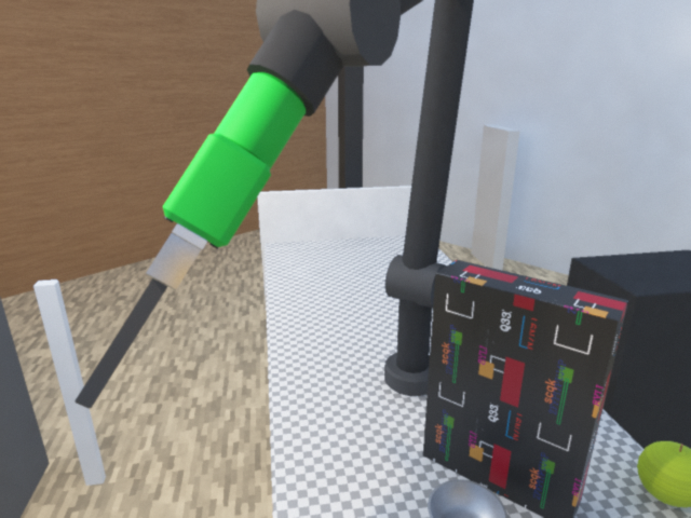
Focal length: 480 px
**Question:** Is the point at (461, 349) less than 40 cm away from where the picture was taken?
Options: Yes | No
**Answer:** No

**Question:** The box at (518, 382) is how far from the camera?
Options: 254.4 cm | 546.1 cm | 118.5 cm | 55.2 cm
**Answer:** 55.2 cm

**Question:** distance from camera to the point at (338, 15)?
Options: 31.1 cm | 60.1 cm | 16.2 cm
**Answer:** 31.1 cm

